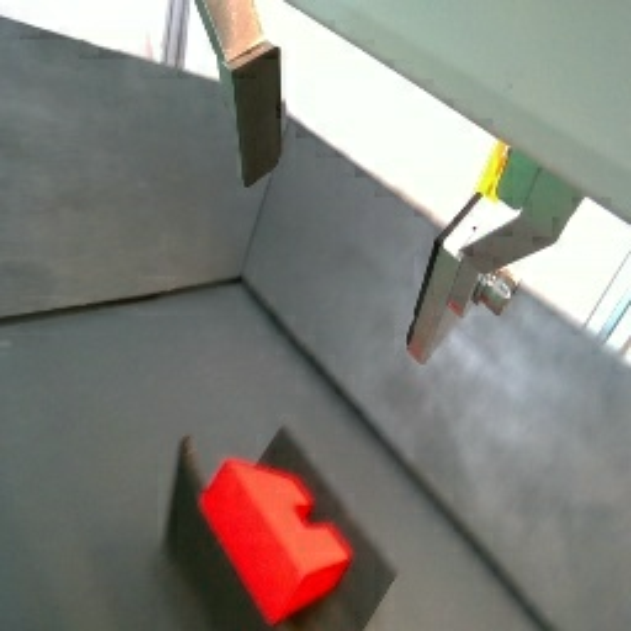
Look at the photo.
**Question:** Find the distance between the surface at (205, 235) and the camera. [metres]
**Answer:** 0.481m from the camera.

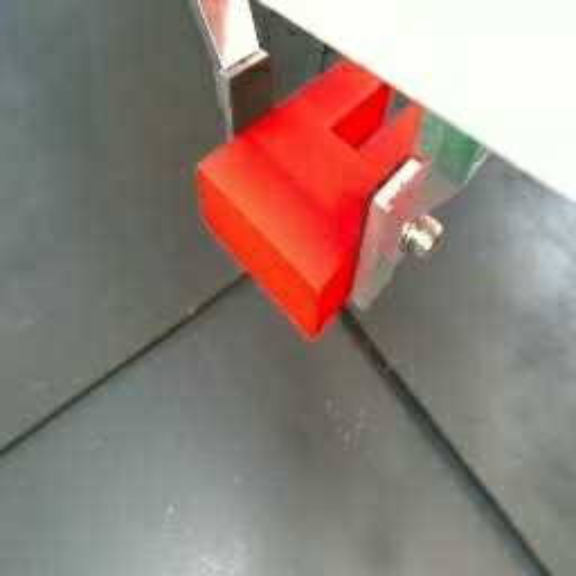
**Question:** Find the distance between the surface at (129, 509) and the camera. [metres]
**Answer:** 0.228m from the camera.

